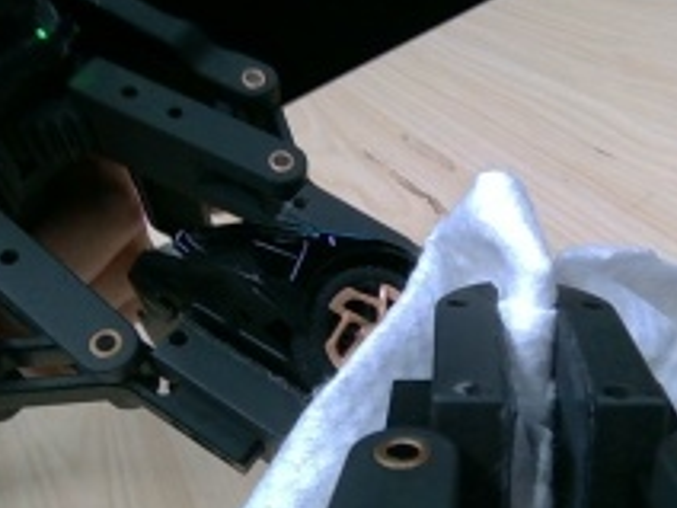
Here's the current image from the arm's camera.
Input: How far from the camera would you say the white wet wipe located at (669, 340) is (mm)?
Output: The depth of the white wet wipe located at (669, 340) is 108 millimeters.
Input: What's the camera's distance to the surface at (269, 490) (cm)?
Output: The estimated depth of the surface at (269, 490) from the camera is 9.3 centimeters.
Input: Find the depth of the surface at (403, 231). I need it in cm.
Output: The estimated depth of the surface at (403, 231) from the camera is 34.0 centimeters.
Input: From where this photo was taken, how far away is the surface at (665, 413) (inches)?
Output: Relative to the camera, the surface at (665, 413) sits at a depth of 2.6 inches.
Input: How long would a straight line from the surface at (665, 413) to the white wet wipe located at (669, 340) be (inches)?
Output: distance from the surface at (665, 413) to the white wet wipe located at (669, 340) is roughly 1.8 inches
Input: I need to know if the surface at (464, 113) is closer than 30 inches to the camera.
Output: yes
